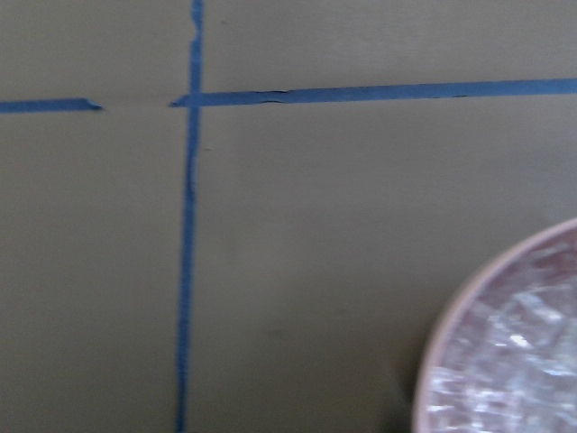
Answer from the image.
The range from the camera to the point at (7, 105) is 13.2 inches.
The point at (121, 280) appears at a camera distance of 12.5 inches.
The z-distance from the camera to the point at (225, 263) is 12.1 inches.
Measured from the camera, the point at (258, 125) is 12.1 inches away.
The estimated depth of the point at (39, 142) from the camera is 13.0 inches.
Looking through the camera, the point at (91, 311) is about 12.6 inches away.
Seen from the camera, the point at (275, 217) lies at a depth of 11.9 inches.
